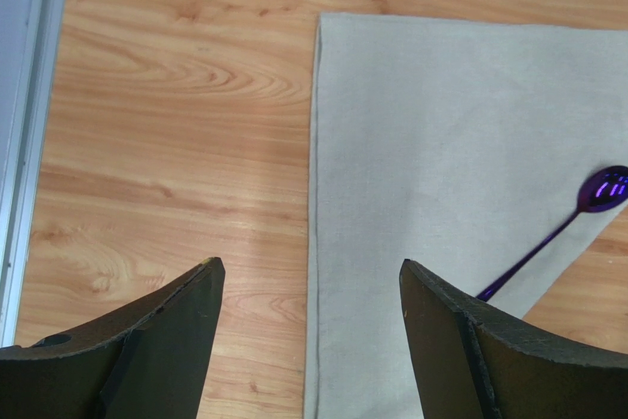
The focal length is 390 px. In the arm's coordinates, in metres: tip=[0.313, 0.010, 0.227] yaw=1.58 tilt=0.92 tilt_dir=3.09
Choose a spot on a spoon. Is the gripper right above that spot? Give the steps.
Spoon: pixel (606, 190)
Going straight down, the gripper lands at: (295, 249)
Error right in the picture ~ 0.295 m
Error up in the picture ~ 0.058 m
Picture right, in the arm's axes = (cos(yaw), sin(yaw)) = (cos(1.58), sin(1.58)) = (-0.009, 1.000)
Picture up, in the arm's axes = (-sin(yaw), cos(yaw)) = (-1.000, -0.009)
Move = error right * picture right + error up * picture up = 0.295 * (-0.009, 1.000) + 0.058 * (-1.000, -0.009) = (-0.061, 0.294) m
Target = tip + move = (0.313, 0.010) + (-0.061, 0.294) = (0.252, 0.304) m
Distance to move = sqrt((-0.061)**2 + 0.294**2) = 0.300 m
Lined up (within 0.02 m)? 0.300 >= 0.02, so no
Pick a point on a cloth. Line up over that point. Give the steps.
Cloth: pixel (473, 114)
Going straight down, the gripper lands at: (295, 249)
Error right in the picture ~ 0.171 m
Error up in the picture ~ 0.131 m
Picture right, in the arm's axes = (cos(yaw), sin(yaw)) = (cos(1.58), sin(1.58)) = (-0.009, 1.000)
Picture up, in the arm's axes = (-sin(yaw), cos(yaw)) = (-1.000, -0.009)
Move = error right * picture right + error up * picture up = 0.171 * (-0.009, 1.000) + 0.131 * (-1.000, -0.009) = (-0.133, 0.170) m
Target = tip + move = (0.313, 0.010) + (-0.133, 0.170) = (0.180, 0.180) m
Distance to move = sqrt((-0.133)**2 + 0.170**2) = 0.216 m
Already lined up (within 0.02 m)? 0.216 >= 0.02, so no
